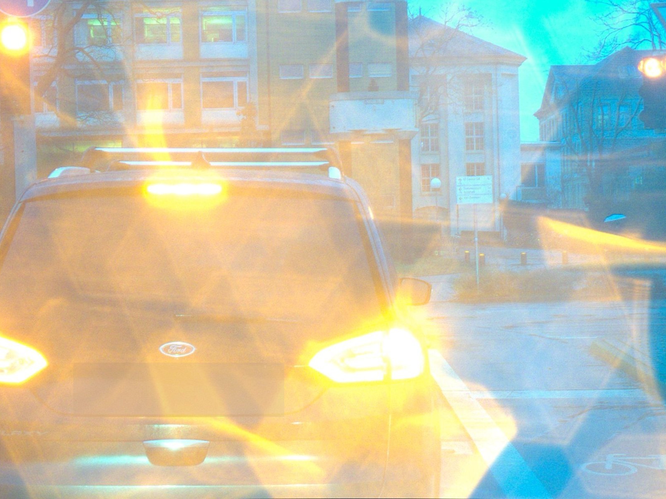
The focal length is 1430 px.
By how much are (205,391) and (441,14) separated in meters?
11.6

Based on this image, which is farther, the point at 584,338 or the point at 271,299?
the point at 584,338

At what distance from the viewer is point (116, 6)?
41.9ft

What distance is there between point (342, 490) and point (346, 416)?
262 millimetres

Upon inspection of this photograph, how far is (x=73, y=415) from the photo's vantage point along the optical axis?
4688 millimetres

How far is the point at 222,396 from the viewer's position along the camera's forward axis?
4.71m

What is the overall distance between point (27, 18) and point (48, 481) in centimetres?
855

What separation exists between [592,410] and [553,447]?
480mm

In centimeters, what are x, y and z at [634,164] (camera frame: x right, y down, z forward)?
(265, -74, 1251)

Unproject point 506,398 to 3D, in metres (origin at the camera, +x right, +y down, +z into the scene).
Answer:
(1.53, 1.31, 12.54)

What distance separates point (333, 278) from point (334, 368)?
0.33 meters

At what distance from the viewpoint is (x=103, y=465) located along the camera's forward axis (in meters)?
4.69

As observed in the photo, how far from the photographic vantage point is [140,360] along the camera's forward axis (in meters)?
4.73

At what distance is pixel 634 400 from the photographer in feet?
40.8

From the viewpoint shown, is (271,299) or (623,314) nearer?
(271,299)

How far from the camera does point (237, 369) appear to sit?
4761 mm

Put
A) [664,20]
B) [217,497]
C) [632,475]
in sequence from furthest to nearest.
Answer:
[664,20], [632,475], [217,497]

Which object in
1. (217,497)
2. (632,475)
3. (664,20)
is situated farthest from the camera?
(664,20)

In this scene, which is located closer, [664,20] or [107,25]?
[107,25]

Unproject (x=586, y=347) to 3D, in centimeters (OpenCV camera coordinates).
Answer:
(224, 86, 1254)

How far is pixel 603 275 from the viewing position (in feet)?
41.4

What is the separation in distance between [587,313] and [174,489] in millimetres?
8326

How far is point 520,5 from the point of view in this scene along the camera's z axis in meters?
15.6
